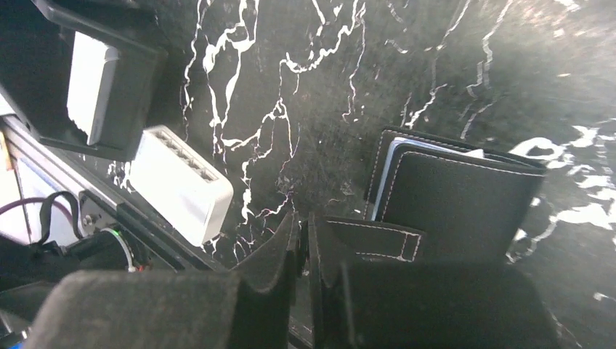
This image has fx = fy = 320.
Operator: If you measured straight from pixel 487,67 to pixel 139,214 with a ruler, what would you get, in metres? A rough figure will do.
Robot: 0.37 m
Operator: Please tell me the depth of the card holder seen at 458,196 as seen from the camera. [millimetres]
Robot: 150 mm
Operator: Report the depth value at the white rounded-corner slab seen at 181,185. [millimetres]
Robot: 267 mm
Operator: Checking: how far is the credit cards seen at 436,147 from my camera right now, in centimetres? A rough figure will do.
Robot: 16 cm
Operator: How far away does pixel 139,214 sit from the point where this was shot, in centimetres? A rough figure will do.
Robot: 37 cm
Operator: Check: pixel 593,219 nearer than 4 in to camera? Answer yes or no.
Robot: No
